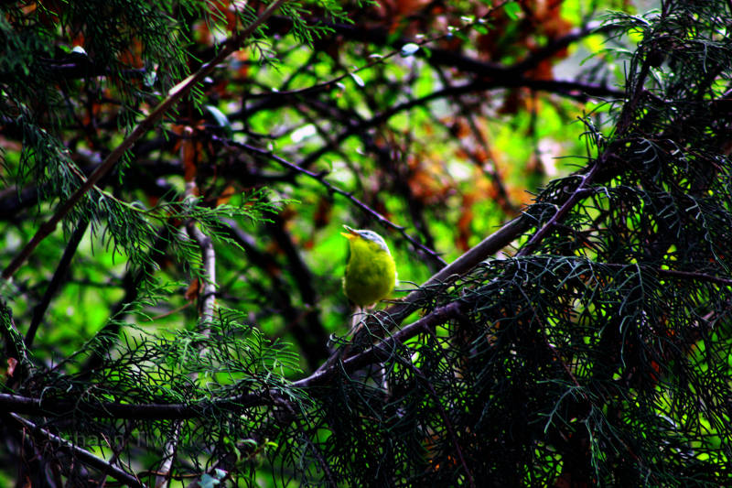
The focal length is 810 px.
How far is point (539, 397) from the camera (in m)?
0.437
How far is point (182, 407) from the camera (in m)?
0.465
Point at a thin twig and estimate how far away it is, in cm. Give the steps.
Location: (336, 190)
Endpoints: (213, 137), (446, 264)
Size in pixels = sqrt((446 - 213)^2 + (264 - 137)^2) = 265 px
Actual size ≈ 21.0 cm
Distance from the camera = focal length * actual size / size in pixels = 810 * 21.0 / 265 = 64.2 cm
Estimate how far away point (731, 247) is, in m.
0.470
